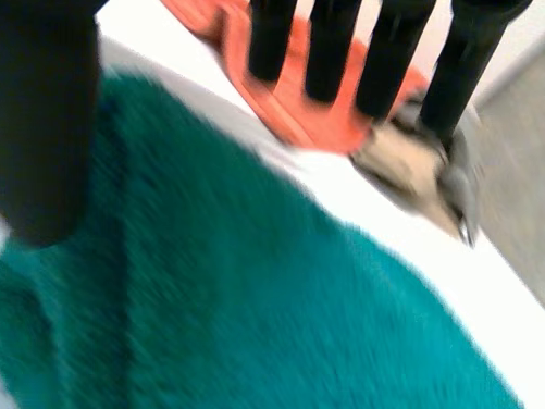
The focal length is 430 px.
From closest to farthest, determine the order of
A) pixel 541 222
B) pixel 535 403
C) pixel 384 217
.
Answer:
pixel 535 403 → pixel 384 217 → pixel 541 222

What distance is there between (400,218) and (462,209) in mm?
124

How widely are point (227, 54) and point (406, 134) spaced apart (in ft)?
0.792

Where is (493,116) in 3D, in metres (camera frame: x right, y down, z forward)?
(0.446, -0.177, 0.875)

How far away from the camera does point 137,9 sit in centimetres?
43.4

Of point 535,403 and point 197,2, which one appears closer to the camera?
point 535,403

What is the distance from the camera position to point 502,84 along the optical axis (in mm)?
879

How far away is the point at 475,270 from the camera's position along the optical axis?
55.9 cm

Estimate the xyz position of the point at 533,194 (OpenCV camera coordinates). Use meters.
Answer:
(0.461, -0.018, 0.763)

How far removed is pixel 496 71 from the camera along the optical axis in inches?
34.22

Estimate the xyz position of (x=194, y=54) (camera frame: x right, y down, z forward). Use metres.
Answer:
(-0.080, -0.152, 0.436)

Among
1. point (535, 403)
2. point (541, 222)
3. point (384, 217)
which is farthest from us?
point (541, 222)

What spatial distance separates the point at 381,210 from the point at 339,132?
132 mm

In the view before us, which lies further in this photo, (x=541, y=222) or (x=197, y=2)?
(x=541, y=222)

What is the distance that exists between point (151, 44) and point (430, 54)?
0.666m

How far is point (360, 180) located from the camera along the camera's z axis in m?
0.496

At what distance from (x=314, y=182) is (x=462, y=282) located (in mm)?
217

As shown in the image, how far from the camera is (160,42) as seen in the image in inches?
16.28

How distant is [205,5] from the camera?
51.0 centimetres

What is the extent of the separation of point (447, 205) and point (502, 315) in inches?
5.90

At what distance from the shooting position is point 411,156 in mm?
499

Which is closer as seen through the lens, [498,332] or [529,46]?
[498,332]

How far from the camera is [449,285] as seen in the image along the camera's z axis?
1.461 feet
